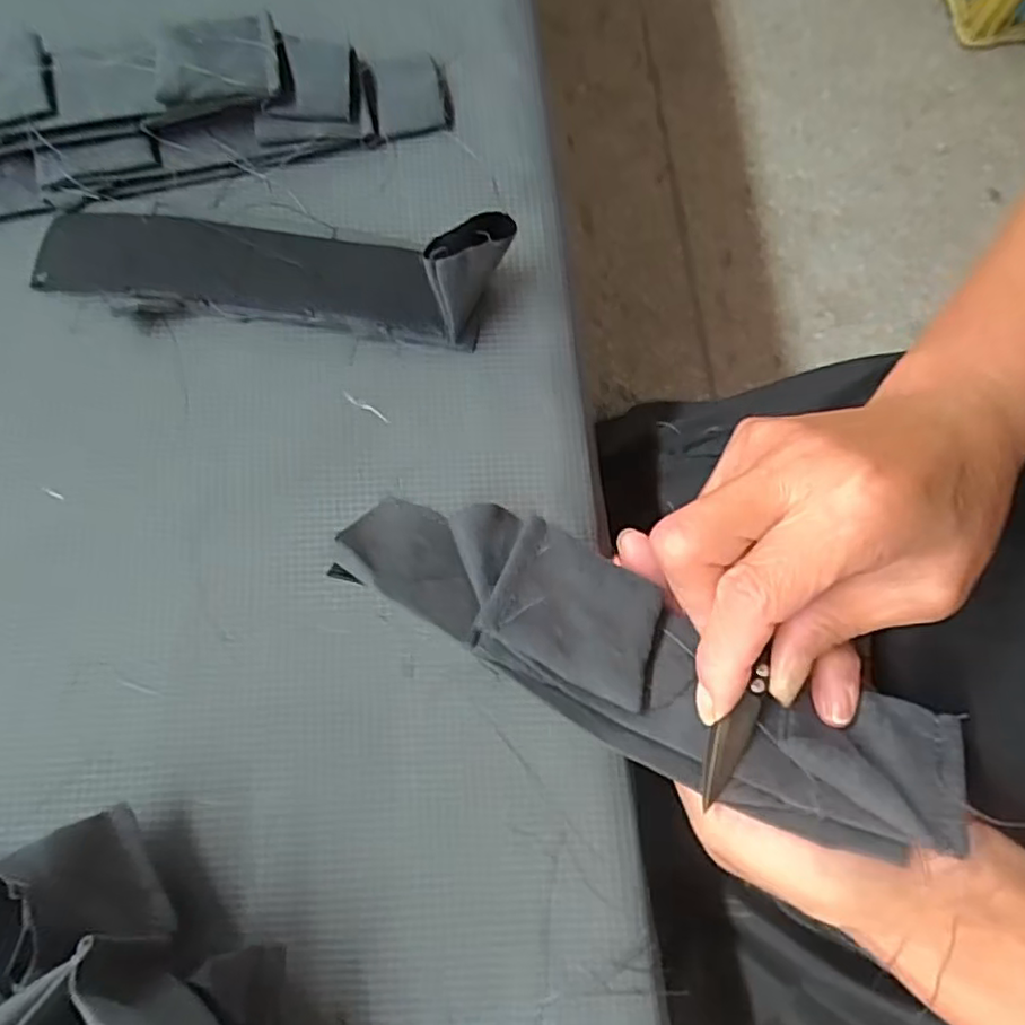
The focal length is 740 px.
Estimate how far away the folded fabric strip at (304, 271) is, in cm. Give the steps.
Edges: (30, 277), (493, 277)
Real size ~ 19.3 cm
Size in pixels = 493 - 30 = 463 px
Distance from the camera = focal length * real size / size in pixels = 740 * 19.3 / 463 = 30.8 cm
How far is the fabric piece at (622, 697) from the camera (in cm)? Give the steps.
Edges: (349, 523), (965, 821)
Real size ~ 20.3 cm
Size in pixels = sqrt((965 - 349)**2 + (821 - 523)**2) = 684 px
Distance from the camera = focal length * real size / size in pixels = 740 * 20.3 / 684 = 22.0 cm
